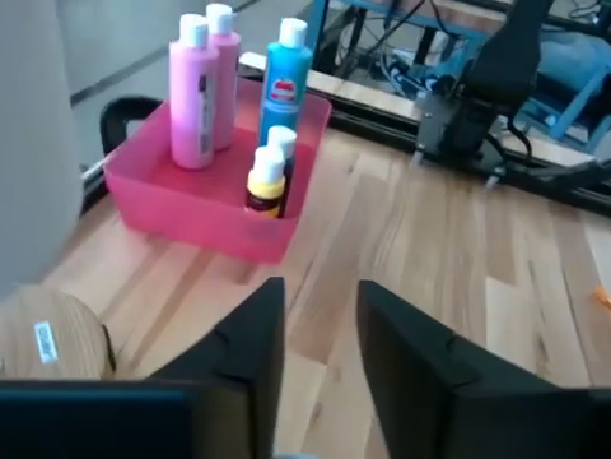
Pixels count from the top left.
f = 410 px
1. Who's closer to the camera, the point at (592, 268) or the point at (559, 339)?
the point at (559, 339)
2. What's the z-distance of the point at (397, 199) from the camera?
526 mm
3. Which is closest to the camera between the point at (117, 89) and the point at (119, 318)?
the point at (119, 318)
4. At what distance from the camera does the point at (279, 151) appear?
372 mm
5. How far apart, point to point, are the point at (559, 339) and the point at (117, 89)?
2462 mm
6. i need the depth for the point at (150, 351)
316 mm
